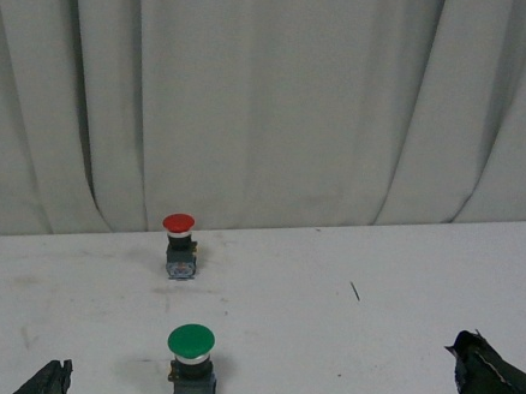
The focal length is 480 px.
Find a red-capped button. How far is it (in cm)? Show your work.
Position in the image: (178, 222)
Edges: (162, 223), (193, 223)
Size in pixels = 193 − 162 = 31 px
Real size ≈ 3.7 cm
Distance from the camera = focal length × real size ÷ size in pixels = 480 × 3.7 ÷ 31 = 57.3 cm
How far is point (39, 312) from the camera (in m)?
0.55
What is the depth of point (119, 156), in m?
0.62
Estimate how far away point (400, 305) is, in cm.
53.8
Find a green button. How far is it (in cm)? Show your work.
Position in the image: (189, 340)
Edges: (168, 341), (214, 341)
Size in pixels = 214 − 168 = 46 px
Real size ≈ 3.7 cm
Distance from the camera = focal length × real size ÷ size in pixels = 480 × 3.7 ÷ 46 = 38.6 cm
